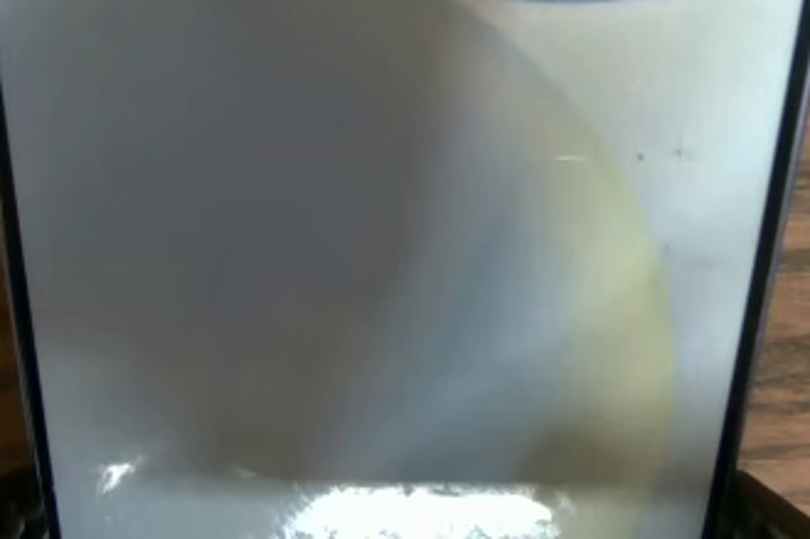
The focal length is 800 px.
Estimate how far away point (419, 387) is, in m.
0.073
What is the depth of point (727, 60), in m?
0.062
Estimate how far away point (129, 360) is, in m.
0.071
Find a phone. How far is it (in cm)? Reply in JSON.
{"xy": [400, 28], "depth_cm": 6.0}
